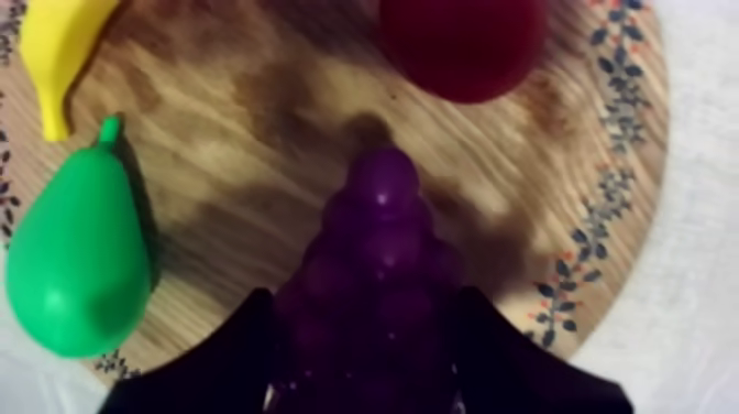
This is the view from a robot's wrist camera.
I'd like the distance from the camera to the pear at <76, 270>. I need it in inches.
4.4
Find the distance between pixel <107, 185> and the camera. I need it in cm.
12.6
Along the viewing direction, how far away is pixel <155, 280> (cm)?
16.2
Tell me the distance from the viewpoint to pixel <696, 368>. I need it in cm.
17.8
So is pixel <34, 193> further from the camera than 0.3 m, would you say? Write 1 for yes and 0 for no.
0
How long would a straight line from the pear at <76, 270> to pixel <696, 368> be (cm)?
29.1
